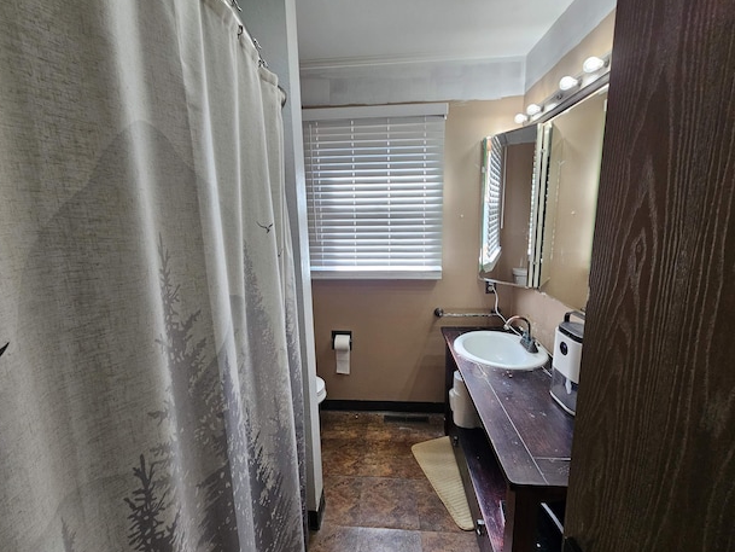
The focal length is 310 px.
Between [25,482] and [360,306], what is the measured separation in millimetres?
2135

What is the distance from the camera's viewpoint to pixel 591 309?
52cm

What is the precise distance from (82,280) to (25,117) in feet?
0.67

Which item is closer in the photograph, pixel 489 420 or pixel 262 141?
pixel 262 141

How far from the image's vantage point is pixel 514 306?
2.28 meters

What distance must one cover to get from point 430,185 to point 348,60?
1000 mm

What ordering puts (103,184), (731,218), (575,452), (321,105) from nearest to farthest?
(731,218), (103,184), (575,452), (321,105)

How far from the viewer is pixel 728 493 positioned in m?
0.32

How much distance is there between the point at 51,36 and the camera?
0.39 m

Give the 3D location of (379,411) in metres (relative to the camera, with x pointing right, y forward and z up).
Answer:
(0.10, 2.59, -1.12)

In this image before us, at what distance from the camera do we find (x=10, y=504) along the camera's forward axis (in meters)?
0.34

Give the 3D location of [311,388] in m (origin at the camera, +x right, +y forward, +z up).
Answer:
(-0.28, 1.56, -0.56)

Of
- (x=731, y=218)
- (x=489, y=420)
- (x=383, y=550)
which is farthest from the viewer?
(x=383, y=550)

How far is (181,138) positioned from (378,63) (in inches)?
78.0

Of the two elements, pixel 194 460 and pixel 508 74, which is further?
pixel 508 74

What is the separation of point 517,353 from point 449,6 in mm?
1961

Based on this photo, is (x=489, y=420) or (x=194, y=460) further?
(x=489, y=420)

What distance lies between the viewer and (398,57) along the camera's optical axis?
2077mm

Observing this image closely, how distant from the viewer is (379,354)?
2.51 meters

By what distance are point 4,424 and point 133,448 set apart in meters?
0.19

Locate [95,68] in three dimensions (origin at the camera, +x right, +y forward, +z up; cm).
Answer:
(-37, 43, 28)

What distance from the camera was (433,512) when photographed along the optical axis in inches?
67.2

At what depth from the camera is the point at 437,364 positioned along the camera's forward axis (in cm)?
248
